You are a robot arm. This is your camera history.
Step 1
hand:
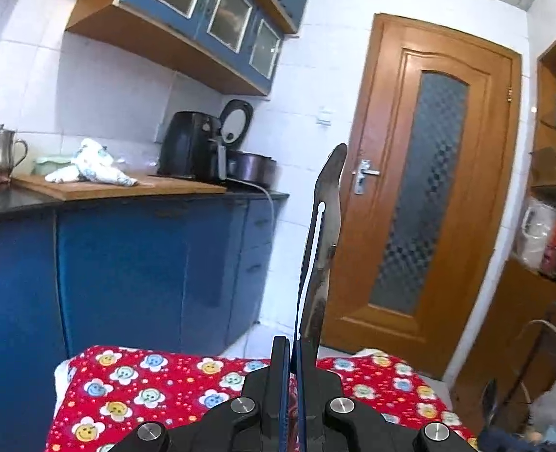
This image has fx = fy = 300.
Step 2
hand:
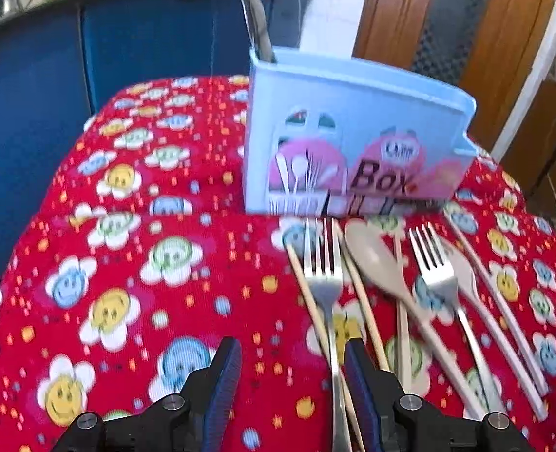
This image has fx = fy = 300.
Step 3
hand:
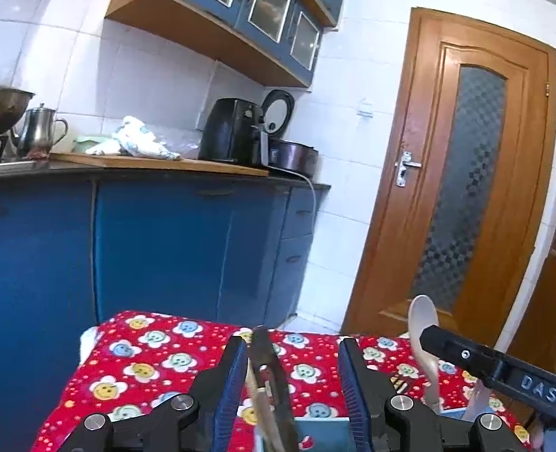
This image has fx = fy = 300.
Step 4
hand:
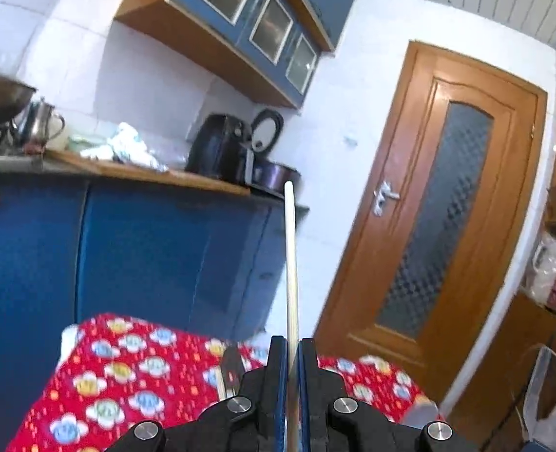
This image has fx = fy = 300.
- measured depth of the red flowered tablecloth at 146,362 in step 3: 0.31 meters.
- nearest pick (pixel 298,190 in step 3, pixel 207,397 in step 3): Pixel 207,397 in step 3.
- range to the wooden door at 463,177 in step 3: 1.26 meters.
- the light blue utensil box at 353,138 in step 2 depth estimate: 0.18 meters.
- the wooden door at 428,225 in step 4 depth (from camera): 1.39 meters.
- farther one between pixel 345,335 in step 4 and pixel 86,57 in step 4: Pixel 345,335 in step 4.
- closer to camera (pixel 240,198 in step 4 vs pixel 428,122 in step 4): Pixel 240,198 in step 4.
